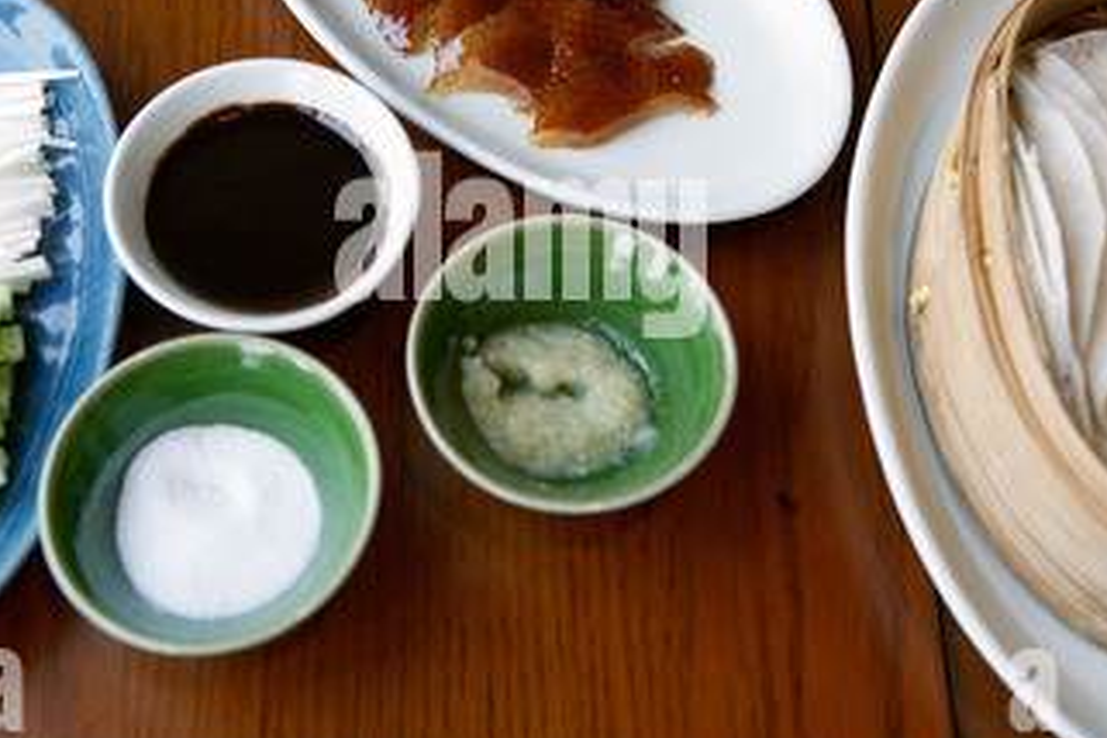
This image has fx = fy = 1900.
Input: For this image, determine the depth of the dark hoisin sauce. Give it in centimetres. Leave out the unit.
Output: 48.0
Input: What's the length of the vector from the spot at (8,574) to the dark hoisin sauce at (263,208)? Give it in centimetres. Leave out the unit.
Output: 11.0
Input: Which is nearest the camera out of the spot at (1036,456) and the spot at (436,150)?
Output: spot at (1036,456)
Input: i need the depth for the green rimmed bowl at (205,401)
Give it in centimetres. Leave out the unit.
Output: 45.2
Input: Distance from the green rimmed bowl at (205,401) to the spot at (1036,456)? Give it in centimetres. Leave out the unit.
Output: 19.1
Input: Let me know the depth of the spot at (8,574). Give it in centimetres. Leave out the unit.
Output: 43.3
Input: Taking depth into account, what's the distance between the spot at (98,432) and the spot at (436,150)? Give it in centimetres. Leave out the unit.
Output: 12.5
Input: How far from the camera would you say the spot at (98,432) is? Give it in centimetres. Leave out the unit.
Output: 43.9
